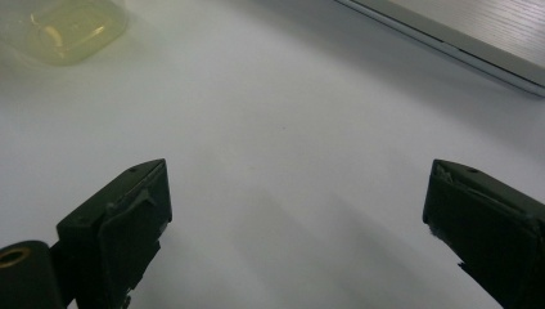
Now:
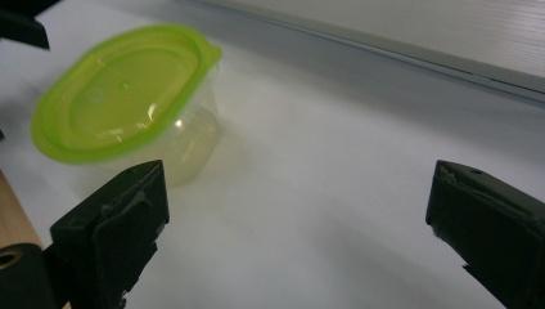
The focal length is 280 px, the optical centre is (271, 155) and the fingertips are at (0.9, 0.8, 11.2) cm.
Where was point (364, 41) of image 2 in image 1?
out of view
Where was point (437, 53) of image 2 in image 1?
[414, 15]
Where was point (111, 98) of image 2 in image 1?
out of view
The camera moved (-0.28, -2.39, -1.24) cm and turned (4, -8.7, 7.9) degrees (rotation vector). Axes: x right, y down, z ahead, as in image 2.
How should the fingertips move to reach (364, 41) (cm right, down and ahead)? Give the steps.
Same point in image 1: out of view, so can't triangulate
Estimated depth ≈ 20.3 cm
Right of the camera = (x - centre x) · depth / focal length = (364 - 271) · 20.3 / 280 = 6.7 cm
Down from the camera = (y - centre y) · depth / focal length = (41 - 155) · 20.3 / 280 = -8.3 cm
From the fingertips = (right, down, depth) - fingertips = (6.7, -8.3, 20.3) - (0.9, 0.8, 11.2) = (5.8, -9.1, 9.1) cm
Between the fingers? no
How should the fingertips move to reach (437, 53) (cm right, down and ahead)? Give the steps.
Same point in image 1: (414, 15)
Lens distortion: small
With the camera's turn undone = (414, 15) rotated by (-4, 8.7, -7.9) degrees = (445, 6)
Disparity in y = 6 - 53 = -47 px
Pixels from centre = 6 - 155 = -149 px
Depth = (focal length · move down - pixels from centre · move ahead) / disparity = (280 · (-2.39) - (-149) · (-1.24)) / (-47) = (-669.2 - 184.76) / (-47) = -853.96 / (-47) = 18.2 cm
Right of the camera = (x - centre x) · depth / focal length = (437 - 271) · 18.2 / 280 = 10.8 cm
Down from the camera = (y - centre y) · depth / focal length = (53 - 155) · 18.2 / 280 = -6.6 cm
From the fingertips = (right, down, depth) - fingertips = (10.8, -6.6, 18.2) - (0.9, 0.8, 11.2) = (9.9, -7.4, 7.0) cm
Between the fingers? no
